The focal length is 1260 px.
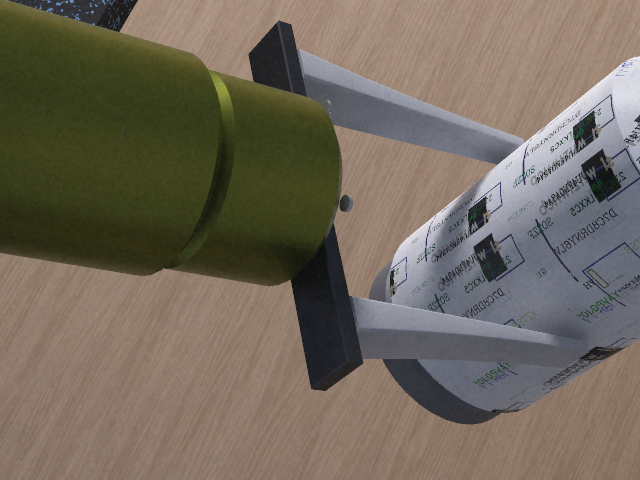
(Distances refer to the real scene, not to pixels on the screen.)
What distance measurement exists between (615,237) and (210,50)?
1.34 meters

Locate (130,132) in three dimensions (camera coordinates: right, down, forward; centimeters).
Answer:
(-4.7, -2.7, 31.4)

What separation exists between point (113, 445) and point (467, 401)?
3.585 ft

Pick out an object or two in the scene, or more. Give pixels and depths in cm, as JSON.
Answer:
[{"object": "jar", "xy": [532, 256], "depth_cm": 41.0}]

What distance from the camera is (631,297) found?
40.2 centimetres

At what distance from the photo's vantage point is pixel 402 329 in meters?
0.36

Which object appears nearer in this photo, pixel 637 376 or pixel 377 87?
pixel 377 87

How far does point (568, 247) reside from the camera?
15.78 inches

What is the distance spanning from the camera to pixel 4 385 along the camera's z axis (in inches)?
60.26

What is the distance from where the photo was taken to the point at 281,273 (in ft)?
1.19

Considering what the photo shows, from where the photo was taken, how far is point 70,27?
319mm

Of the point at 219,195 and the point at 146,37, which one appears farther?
the point at 146,37

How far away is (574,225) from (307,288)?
9.1 cm

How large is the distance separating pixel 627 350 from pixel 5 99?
1.27m

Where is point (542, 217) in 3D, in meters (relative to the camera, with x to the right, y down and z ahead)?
(0.072, -0.007, 0.406)

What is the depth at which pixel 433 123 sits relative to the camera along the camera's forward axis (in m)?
0.43

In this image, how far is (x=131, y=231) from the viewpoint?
32.5 cm

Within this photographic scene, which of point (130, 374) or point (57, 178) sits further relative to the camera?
point (130, 374)
